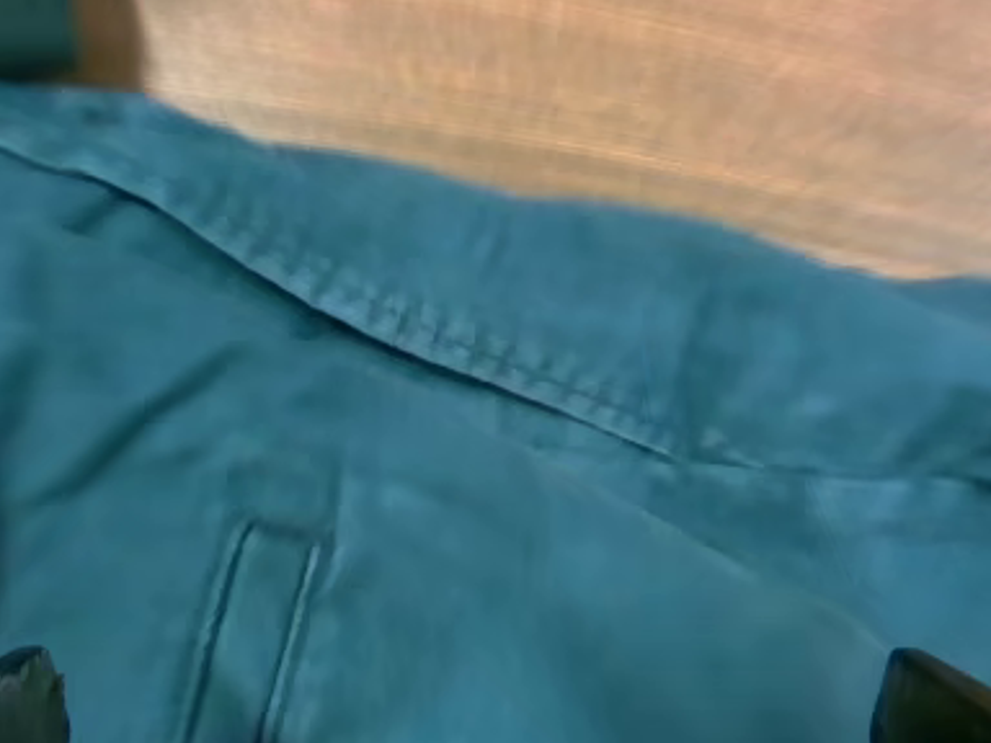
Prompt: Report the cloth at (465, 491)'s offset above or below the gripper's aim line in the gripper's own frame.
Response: Down 0.044 meters.

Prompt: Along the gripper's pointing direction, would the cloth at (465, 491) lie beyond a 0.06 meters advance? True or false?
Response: True.

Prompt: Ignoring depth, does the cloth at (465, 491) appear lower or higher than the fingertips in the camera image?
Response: Higher.

